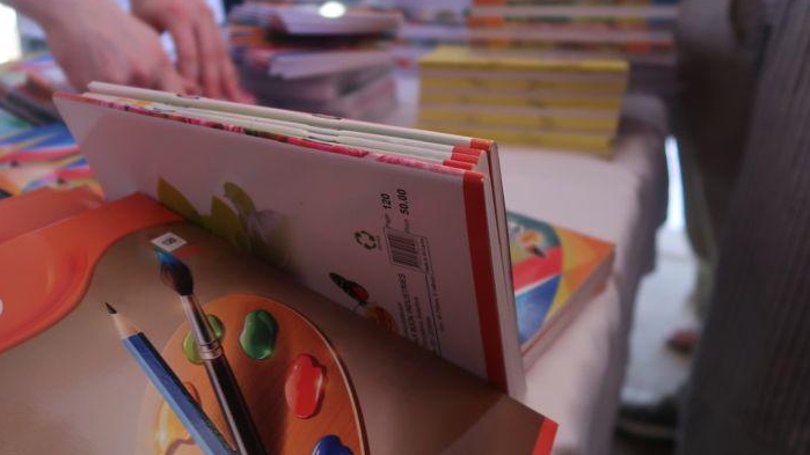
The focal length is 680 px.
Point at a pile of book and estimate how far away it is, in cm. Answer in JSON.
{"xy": [584, 22], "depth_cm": 75.6}
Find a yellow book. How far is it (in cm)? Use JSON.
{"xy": [519, 61], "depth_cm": 71.7}
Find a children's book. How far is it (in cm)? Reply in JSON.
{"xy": [330, 208], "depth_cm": 32.9}
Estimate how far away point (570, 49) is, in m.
0.77
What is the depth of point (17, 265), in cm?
36.6
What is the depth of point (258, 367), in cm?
32.0
